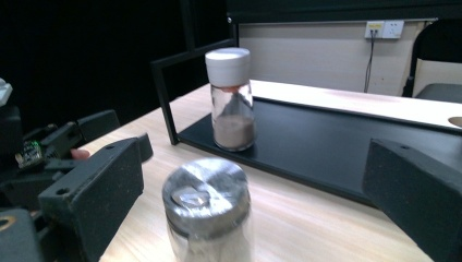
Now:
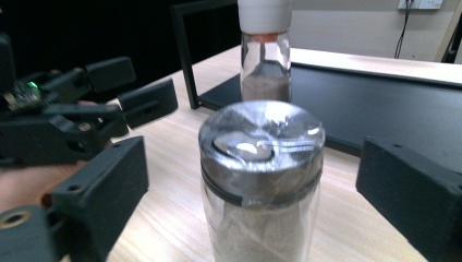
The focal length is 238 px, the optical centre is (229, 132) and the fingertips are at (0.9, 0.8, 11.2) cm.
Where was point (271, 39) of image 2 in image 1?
[235, 91]
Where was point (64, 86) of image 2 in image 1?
[60, 139]
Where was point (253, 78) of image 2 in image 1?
[222, 120]
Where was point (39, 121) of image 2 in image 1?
[43, 178]
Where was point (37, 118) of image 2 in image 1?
[41, 175]
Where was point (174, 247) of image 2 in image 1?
out of view
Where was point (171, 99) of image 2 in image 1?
[147, 149]
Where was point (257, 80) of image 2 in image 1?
[226, 122]
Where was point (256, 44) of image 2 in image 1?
[222, 94]
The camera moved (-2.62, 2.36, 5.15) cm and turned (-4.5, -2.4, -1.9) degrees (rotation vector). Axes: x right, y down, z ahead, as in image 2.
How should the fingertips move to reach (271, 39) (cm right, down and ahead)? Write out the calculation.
Same point in image 1: (235, 91)
Lens distortion: small
Without the rotation = (235, 91) rotated by (4.5, 2.4, 1.9) degrees = (247, 72)
Disparity in y = 72 - 39 = 33 px
Pixels from centre = 72 - 132 = -60 px
Depth = (focal length * move down - pixels from centre * move ahead) / disparity = (238 * 2.36 - (-60) * 5.15) / 33 = (561.68 - (-309)) / 33 = 870.68 / 33 = 26.4 cm
Right of the camera = (x - centre x) * depth / focal length = (271 - 229) * 26.4 / 238 = 4.7 cm
Down from the camera = (y - centre y) * depth / focal length = (39 - 132) * 26.4 / 238 = -10.3 cm
From the fingertips = (right, down, depth) - fingertips = (4.7, -10.3, 26.4) - (0.9, 0.8, 11.2) = (3.8, -11.1, 15.2) cm
Between the fingers? no
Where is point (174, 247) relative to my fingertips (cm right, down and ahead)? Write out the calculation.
Same point in image 1: out of view, so can't triangulate
Estimated depth ~ 20.8 cm
Right of the camera = (x - centre x) * depth / focal length = (174 - 229) * 20.8 / 238 = -4.8 cm
Down from the camera = (y - centre y) * depth / focal length = (247 - 132) * 20.8 / 238 = 10.1 cm
From the fingertips = (right, down, depth) - fingertips = (-4.8, 10.1, 20.8) - (0.9, 0.8, 11.2) = (-5.7, 9.3, 9.6) cm
Between the fingers? no
